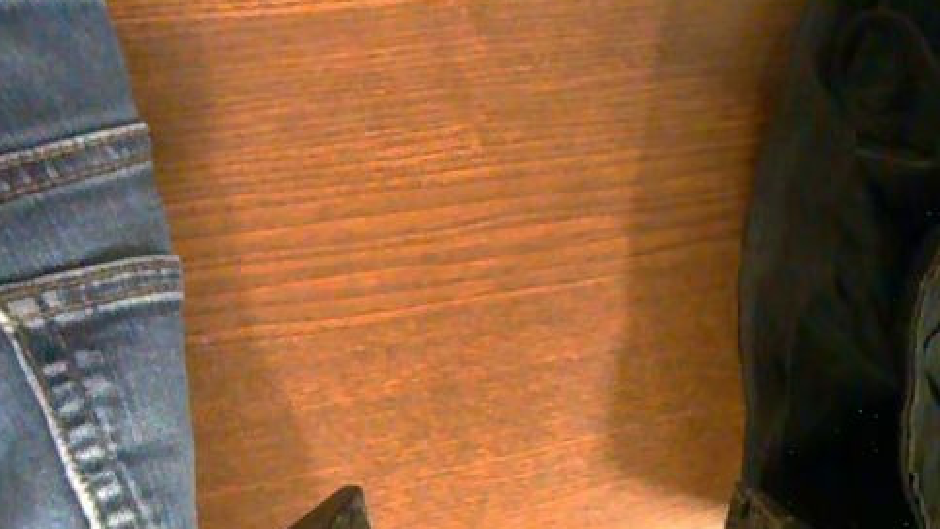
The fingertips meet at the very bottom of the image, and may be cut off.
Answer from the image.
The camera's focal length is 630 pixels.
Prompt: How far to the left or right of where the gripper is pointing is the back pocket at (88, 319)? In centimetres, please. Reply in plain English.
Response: It comes to 12.0 centimeters to the left.

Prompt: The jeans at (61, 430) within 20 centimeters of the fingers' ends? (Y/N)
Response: Y

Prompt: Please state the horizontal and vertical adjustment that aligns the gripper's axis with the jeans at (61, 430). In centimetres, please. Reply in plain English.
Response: Move the gripper 12.1 centimeters to the left and 2.6 centimeters down.

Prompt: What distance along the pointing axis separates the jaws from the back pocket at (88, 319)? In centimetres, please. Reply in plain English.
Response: The back pocket at (88, 319) is 7.2 centimeters ahead.

